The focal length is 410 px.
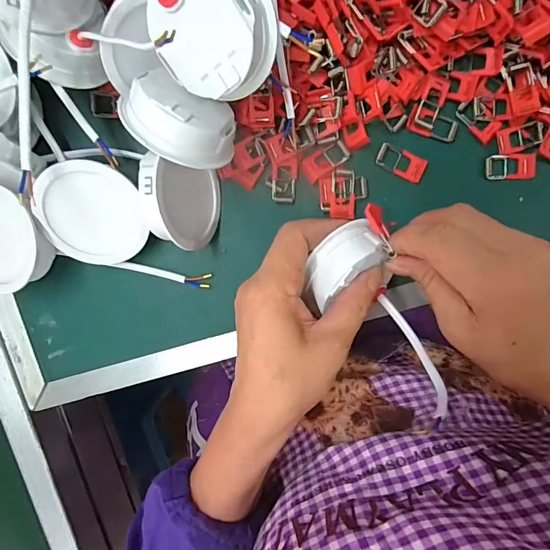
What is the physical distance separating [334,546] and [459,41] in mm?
330

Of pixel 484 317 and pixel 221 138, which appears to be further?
pixel 221 138

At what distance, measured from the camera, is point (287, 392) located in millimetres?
212

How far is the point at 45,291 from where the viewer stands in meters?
0.318

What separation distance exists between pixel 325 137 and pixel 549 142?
0.535 ft

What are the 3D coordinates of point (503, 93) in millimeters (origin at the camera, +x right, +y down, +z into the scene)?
(167, -130, 306)

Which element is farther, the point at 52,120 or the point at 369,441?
the point at 52,120

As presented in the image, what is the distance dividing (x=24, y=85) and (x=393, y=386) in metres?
0.305

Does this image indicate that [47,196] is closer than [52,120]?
Yes

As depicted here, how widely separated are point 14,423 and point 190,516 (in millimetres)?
189

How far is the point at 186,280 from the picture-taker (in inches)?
12.45

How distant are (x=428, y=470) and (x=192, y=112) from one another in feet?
0.812

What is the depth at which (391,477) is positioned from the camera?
0.719ft

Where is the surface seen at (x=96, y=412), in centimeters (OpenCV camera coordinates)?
(-18.5, 14.6, 41.8)

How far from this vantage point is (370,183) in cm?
31.5

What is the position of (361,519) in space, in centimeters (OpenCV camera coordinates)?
(4.5, 12.7, 19.6)

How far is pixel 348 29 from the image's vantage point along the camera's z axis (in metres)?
0.278

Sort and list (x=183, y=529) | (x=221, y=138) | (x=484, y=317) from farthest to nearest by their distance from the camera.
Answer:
(x=221, y=138) → (x=183, y=529) → (x=484, y=317)

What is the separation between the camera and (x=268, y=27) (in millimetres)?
237

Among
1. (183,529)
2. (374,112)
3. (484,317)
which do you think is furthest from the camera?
(374,112)

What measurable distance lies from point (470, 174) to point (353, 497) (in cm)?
24.8

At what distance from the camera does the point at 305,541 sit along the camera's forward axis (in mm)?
194

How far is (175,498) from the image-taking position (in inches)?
9.11
